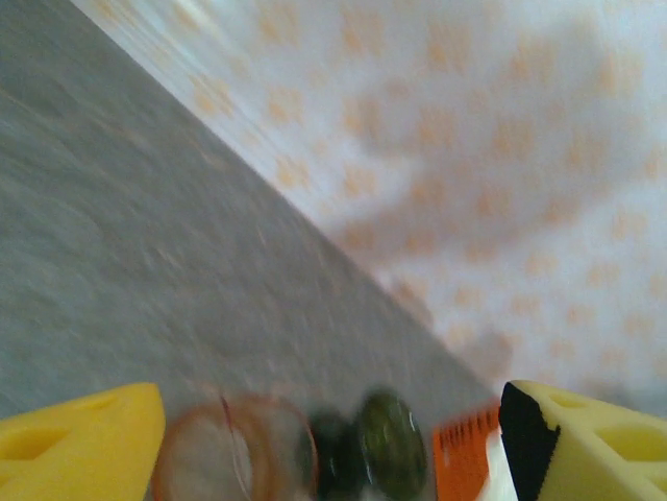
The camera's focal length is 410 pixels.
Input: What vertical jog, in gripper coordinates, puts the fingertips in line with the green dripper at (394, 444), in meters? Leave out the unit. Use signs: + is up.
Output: -0.29
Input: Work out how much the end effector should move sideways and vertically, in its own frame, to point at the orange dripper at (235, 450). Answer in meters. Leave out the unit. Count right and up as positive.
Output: (-0.08, -0.24)
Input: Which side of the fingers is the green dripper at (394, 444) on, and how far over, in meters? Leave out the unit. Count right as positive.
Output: 0.06
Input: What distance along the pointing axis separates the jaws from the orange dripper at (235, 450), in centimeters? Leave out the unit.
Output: 17
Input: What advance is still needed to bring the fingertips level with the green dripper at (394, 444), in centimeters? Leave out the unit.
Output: 22
